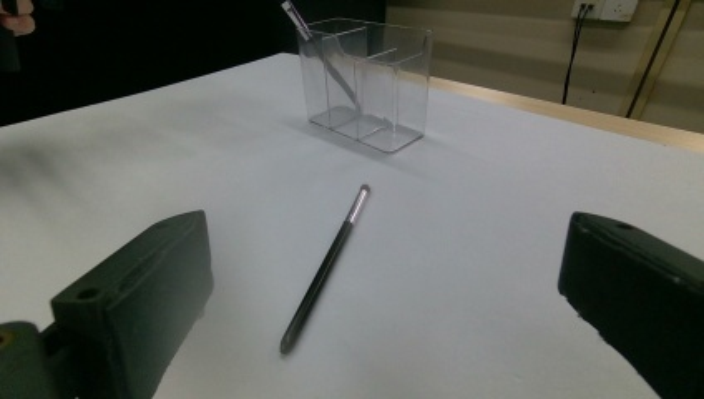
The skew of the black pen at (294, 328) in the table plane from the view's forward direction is 32 deg.
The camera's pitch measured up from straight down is 54 deg.
